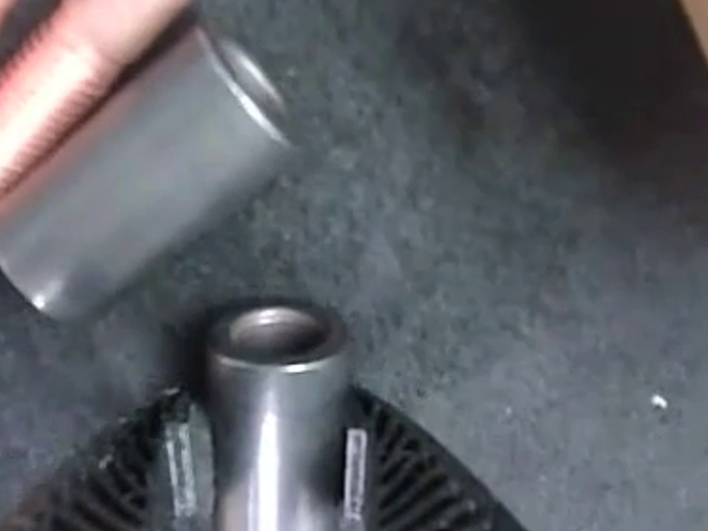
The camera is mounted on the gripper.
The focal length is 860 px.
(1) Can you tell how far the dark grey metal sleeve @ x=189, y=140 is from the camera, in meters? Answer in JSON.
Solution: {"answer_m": 0.106}
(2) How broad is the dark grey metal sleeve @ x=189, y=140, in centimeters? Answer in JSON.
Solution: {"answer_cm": 2.0}
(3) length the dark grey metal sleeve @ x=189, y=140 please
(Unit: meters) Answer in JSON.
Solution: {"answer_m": 0.043}
